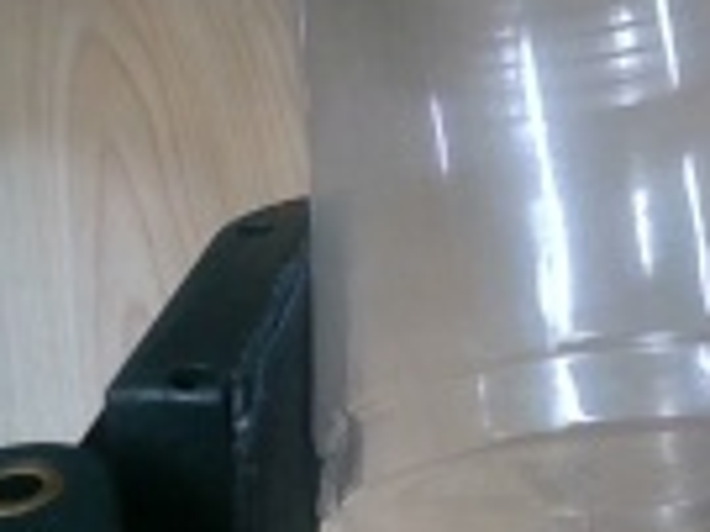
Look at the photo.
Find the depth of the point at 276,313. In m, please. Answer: around 0.083 m
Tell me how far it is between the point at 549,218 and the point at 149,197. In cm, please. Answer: around 24.7 cm
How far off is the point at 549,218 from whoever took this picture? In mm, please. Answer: around 75 mm
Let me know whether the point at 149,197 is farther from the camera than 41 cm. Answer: no
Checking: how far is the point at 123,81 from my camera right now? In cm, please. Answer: around 33.0 cm
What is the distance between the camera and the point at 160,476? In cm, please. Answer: around 7.4 cm
